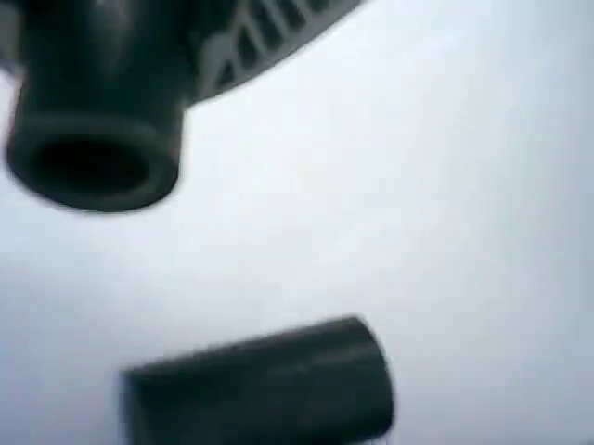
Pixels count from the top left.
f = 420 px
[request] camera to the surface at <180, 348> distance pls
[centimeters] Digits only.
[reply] 20.7
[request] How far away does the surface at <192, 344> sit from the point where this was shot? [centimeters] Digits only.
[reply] 20.7
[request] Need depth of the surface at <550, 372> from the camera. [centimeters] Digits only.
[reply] 21.8
